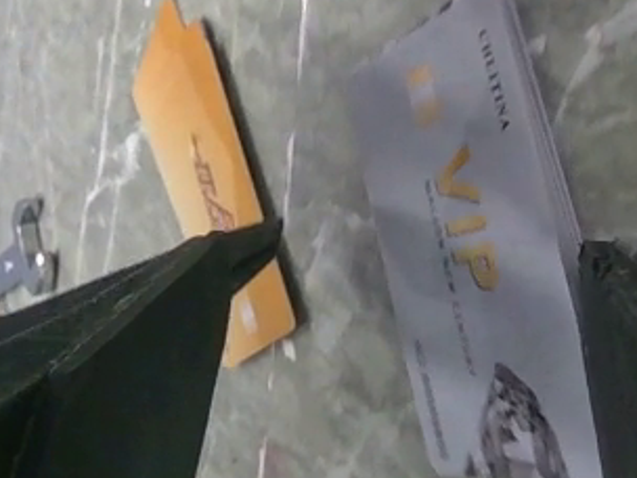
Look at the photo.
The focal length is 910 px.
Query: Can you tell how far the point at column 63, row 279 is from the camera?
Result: ~458 mm
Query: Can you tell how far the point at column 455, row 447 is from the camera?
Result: ~189 mm
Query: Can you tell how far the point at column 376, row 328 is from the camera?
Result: ~216 mm
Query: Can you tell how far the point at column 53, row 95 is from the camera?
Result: ~421 mm
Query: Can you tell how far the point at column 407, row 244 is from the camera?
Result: ~189 mm
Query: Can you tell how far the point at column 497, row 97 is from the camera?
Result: ~156 mm
